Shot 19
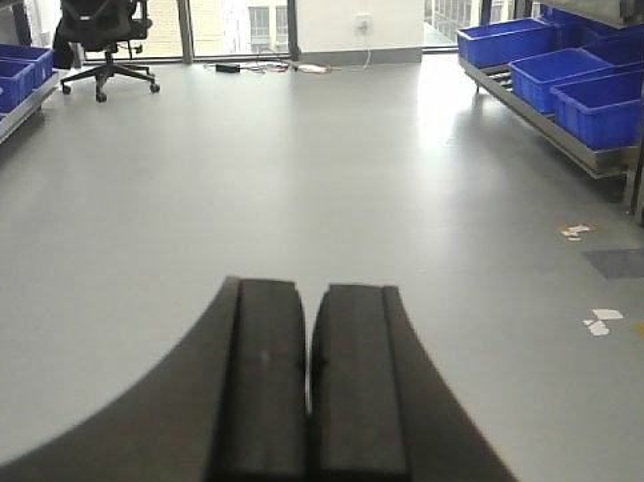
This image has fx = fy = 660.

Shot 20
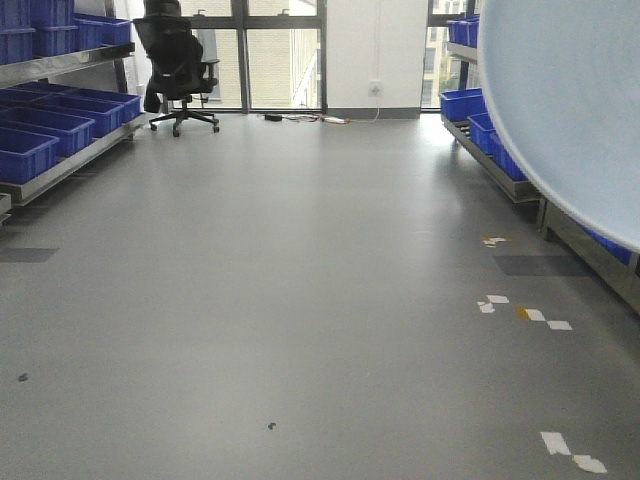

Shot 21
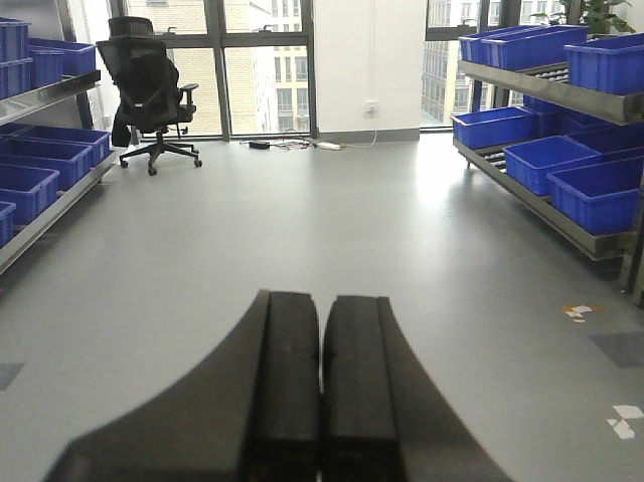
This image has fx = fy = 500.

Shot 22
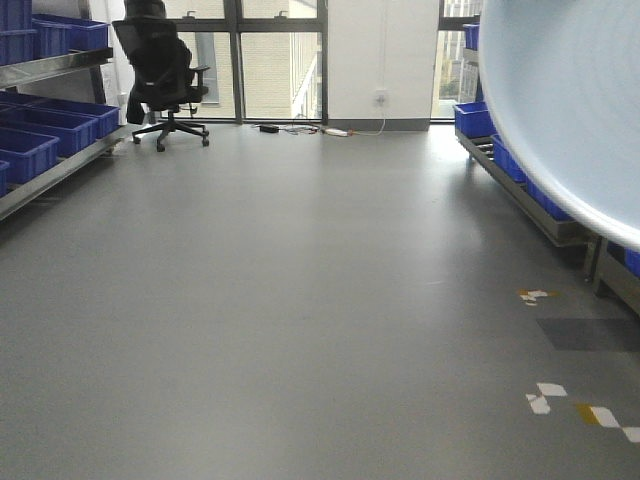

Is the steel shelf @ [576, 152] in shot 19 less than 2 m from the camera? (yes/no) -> no
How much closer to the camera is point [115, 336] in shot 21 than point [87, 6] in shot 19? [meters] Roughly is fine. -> 2.1 m
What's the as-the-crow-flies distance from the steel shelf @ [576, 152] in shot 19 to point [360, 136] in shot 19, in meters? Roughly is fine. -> 1.1 m
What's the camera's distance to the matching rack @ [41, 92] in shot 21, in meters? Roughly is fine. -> 2.4 m
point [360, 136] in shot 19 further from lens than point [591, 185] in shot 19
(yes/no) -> yes
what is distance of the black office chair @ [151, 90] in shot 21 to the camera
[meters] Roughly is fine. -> 3.6 m
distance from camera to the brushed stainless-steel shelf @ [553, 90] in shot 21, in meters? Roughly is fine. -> 2.2 m
